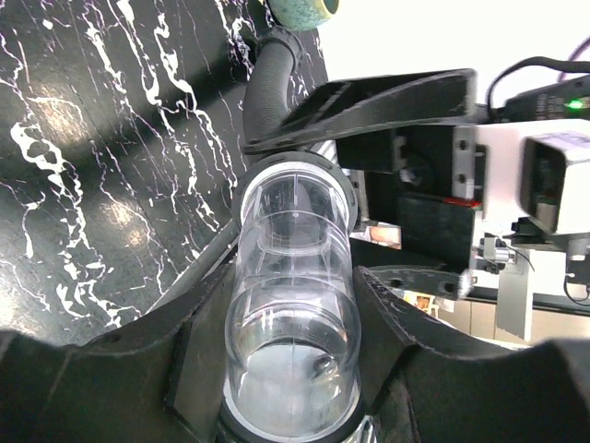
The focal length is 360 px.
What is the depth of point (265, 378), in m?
0.10
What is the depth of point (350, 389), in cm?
10.9
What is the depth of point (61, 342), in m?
0.29
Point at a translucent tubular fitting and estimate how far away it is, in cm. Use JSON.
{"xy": [291, 323], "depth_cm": 10.6}
